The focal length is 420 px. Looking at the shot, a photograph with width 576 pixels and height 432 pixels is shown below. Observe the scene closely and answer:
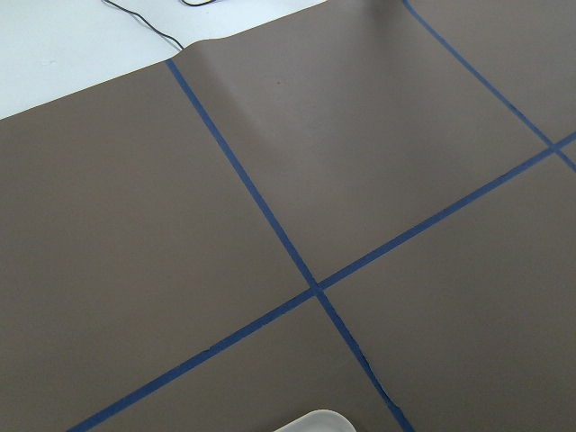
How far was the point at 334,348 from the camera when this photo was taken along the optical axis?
443mm

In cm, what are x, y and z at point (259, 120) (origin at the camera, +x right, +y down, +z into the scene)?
(-3.9, -13.4, 57.1)

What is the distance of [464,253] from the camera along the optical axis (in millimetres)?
503

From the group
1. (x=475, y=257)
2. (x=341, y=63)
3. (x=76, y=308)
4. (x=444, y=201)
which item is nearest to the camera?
(x=76, y=308)

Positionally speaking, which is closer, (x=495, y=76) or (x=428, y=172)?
(x=428, y=172)

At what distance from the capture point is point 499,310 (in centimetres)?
47.4

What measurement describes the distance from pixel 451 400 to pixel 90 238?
43.0 cm

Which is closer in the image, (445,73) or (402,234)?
(402,234)

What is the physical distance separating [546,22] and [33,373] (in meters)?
0.890

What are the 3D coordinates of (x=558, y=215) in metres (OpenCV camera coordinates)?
(0.346, -0.004, 0.535)

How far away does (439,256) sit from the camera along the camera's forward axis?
1.637ft

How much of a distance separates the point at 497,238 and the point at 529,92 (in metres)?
0.265

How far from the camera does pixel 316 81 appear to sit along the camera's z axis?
1.996 feet

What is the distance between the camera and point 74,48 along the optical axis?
0.744 m

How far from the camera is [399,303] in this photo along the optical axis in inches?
18.50

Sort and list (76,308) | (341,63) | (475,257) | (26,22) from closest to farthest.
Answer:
(76,308) → (475,257) → (341,63) → (26,22)

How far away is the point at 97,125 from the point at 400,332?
1.495ft

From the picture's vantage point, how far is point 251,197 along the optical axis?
1.697ft

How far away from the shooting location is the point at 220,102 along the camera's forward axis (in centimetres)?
57.9

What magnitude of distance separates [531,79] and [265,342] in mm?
563

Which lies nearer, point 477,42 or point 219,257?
point 219,257

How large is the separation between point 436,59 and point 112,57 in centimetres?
55.1

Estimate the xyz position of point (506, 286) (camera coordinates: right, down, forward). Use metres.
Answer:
(0.254, 0.079, 0.487)
